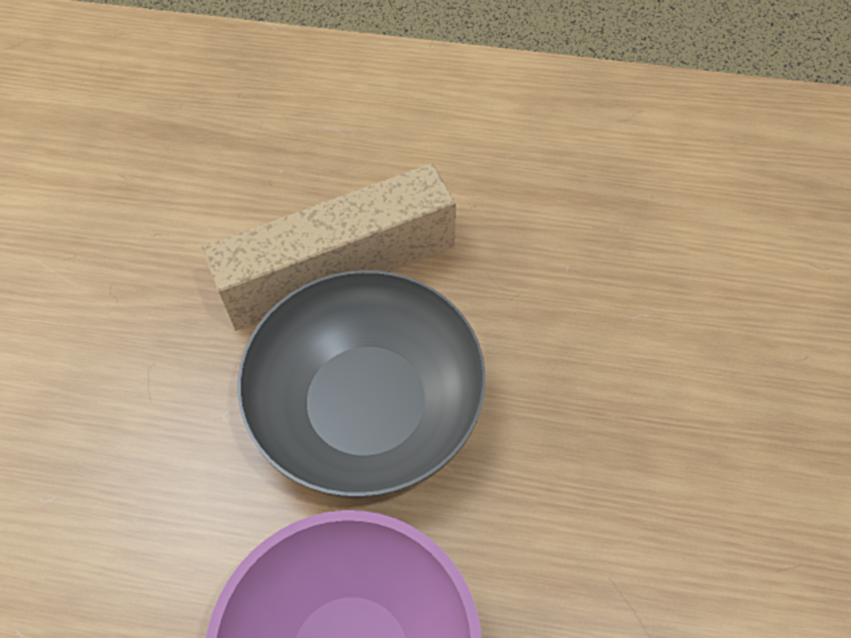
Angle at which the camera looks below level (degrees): 61 degrees
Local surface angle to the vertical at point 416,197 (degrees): 90 degrees
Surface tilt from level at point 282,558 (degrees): 57 degrees
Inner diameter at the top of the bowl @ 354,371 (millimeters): 91 mm
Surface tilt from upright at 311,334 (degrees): 59 degrees
